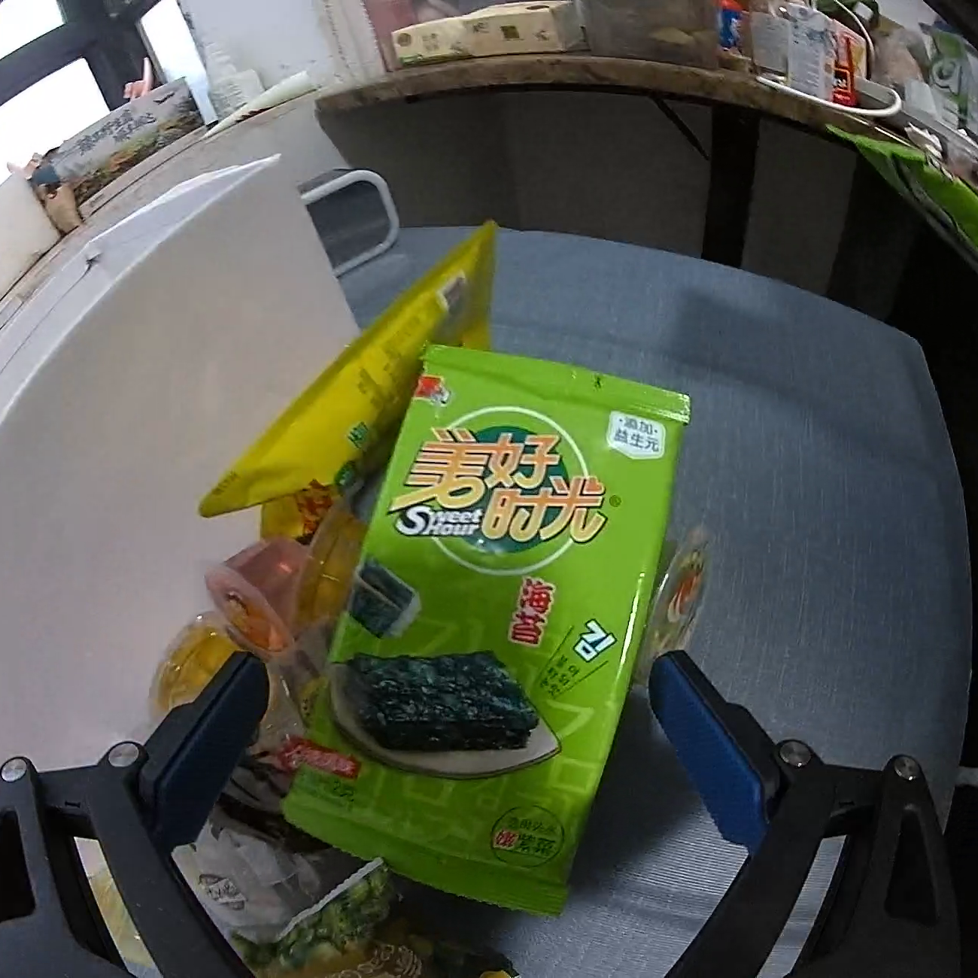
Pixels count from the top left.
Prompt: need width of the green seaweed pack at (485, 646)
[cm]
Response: Around 7 cm

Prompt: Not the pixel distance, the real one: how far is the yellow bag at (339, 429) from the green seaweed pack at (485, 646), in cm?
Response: Around 7 cm

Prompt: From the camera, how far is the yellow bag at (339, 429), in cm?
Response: Around 12 cm

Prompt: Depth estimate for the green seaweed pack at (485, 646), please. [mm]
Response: Around 109 mm

